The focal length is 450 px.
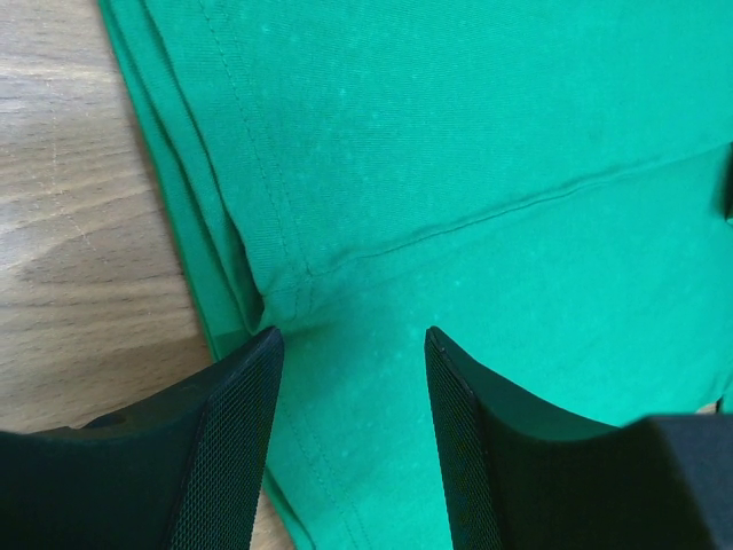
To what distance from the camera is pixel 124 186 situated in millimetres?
122

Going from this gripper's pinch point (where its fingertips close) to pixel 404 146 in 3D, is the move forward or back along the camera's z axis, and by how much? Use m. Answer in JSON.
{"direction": "forward", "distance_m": 0.020}

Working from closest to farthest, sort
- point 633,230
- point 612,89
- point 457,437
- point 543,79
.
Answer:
1. point 457,437
2. point 543,79
3. point 612,89
4. point 633,230

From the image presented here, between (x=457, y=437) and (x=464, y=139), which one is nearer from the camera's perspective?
(x=457, y=437)

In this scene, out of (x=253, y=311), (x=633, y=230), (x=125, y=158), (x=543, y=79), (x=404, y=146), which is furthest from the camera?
(x=633, y=230)

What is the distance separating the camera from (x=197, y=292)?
135 mm

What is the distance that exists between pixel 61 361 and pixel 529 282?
0.198 metres

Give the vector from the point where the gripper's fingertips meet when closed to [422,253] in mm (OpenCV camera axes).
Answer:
(27, -27, 33)

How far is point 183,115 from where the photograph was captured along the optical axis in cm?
12.5

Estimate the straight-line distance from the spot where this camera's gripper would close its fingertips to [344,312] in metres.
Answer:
0.019

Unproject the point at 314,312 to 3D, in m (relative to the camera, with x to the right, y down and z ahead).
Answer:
(-0.020, 0.011, 0.159)

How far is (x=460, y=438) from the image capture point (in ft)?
0.303

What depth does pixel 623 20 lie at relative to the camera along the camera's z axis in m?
0.233

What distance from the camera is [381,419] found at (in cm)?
18.7

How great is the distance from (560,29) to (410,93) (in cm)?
9.7

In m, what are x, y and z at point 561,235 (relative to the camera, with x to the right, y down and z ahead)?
(0.101, -0.024, 0.236)

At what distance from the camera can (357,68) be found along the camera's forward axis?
153 mm

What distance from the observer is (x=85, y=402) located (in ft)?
0.412

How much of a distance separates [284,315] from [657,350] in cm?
29.3

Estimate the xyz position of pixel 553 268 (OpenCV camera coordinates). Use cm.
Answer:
(9.8, -0.7, 23.7)

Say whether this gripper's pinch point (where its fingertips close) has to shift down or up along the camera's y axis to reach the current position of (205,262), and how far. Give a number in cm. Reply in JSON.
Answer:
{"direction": "up", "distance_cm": 2.2}

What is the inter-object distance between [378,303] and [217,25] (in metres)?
0.106

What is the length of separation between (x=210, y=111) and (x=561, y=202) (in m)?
0.178

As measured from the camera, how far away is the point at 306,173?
14.9 cm

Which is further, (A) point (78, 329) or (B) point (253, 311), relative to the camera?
(B) point (253, 311)

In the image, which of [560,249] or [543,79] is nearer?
[543,79]

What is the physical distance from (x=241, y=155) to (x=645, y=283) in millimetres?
276
